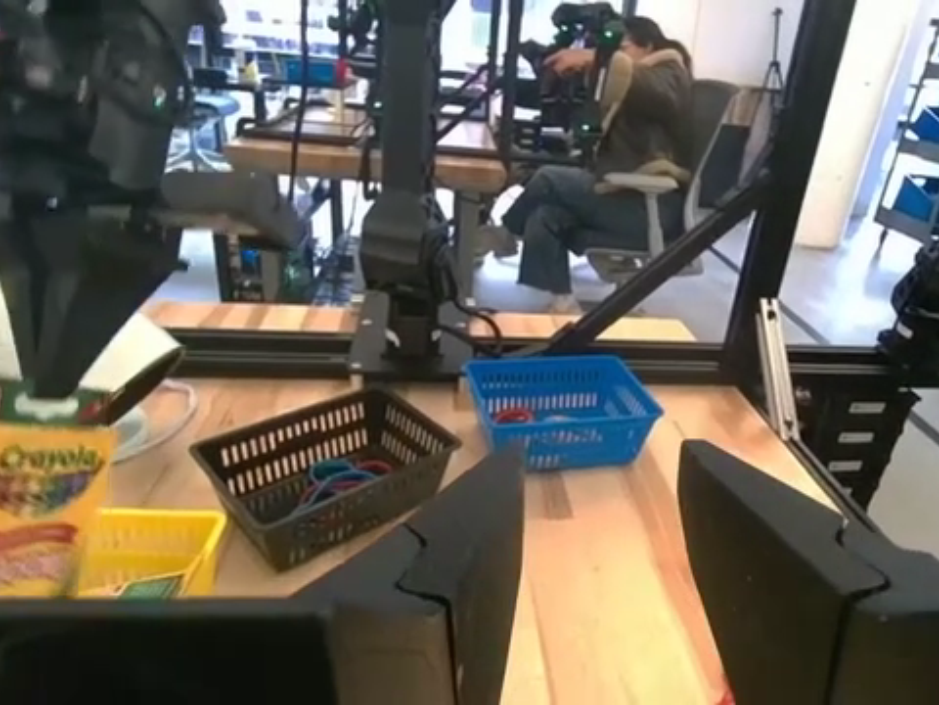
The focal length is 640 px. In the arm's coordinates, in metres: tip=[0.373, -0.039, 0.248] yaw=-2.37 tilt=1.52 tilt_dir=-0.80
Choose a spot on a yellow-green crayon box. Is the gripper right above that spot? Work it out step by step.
Yellow-green crayon box: at (28, 488)
Going straight down, the gripper lands: below the image
Error right in the image ≈ -0.222 m
Error up in the image ≈ 0.125 m
Image right, in the arm's axes = (cos(yaw), sin(yaw)) = (cos(-2.37), sin(-2.37)) = (-0.717, -0.697)
Image up, in the arm's axes = (-sin(yaw), cos(yaw)) = (0.697, -0.717)
Move = error right · image right + error up · image up = -0.222 · (-0.717, -0.697) + 0.125 · (0.697, -0.717) = (0.246, 0.065) m
Goal = tip + move = (0.373, -0.039) + (0.246, 0.065) = (0.619, 0.026) m
Distance to move = √(0.246² + 0.065²) = 0.254 m
Lined up (within 0.02 m)? 0.254 ≥ 0.02, so no
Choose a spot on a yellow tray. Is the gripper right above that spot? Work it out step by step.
Yellow tray: at (149, 545)
Going straight down, the gripper lands: below the image
Error right in the image ≈ -0.227 m
Error up in the image ≈ 0.196 m
Image right, in the arm's axes = (cos(yaw), sin(yaw)) = (cos(-2.37), sin(-2.37)) = (-0.717, -0.697)
Image up, in the arm's axes = (-sin(yaw), cos(yaw)) = (0.697, -0.717)
Move = error right · image right + error up · image up = -0.227 · (-0.717, -0.697) + 0.196 · (0.697, -0.717) = (0.299, 0.018) m
Goal = tip + move = (0.373, -0.039) + (0.299, 0.018) = (0.672, -0.021) m
Distance to move = √(0.299² + 0.018²) = 0.300 m
Lined up (within 0.02 m)? 0.300 ≥ 0.02, so no
